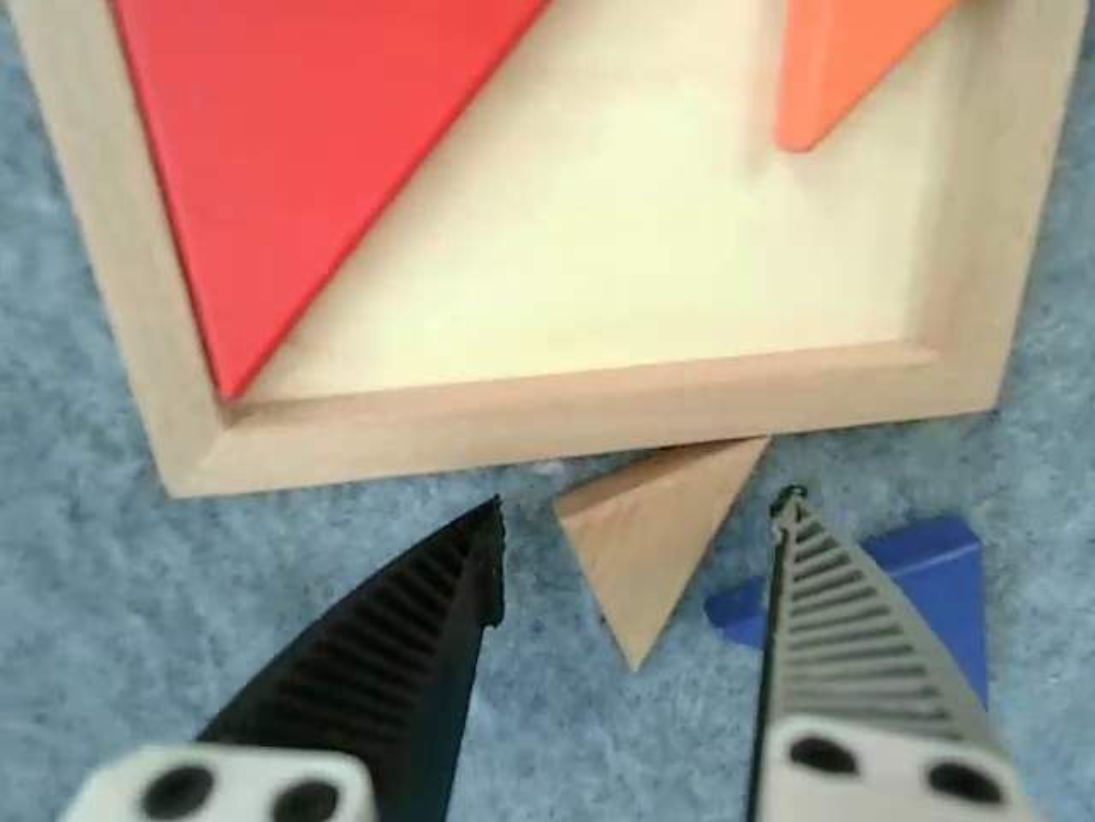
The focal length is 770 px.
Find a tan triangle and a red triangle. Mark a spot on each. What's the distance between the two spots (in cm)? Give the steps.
Tan triangle: pixel (640, 526), depth: about 11.7 cm
Red triangle: pixel (295, 112), depth: about 8.5 cm
Difference across the image: about 6.5 cm
Depth difference = 11.7 - 8.5 = 3.2 cm
Total distance = sqrt(difference across the image^2 + depth difference^2) = sqrt(6.5^2 + 3.2^2) = 7.2 cm
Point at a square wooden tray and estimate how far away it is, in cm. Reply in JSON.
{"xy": [606, 273], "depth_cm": 10.6}
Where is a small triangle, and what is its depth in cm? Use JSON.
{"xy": [842, 43], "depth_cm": 9.0}
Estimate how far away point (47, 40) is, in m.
0.080
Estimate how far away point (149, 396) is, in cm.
9.8
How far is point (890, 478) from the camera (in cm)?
13.1
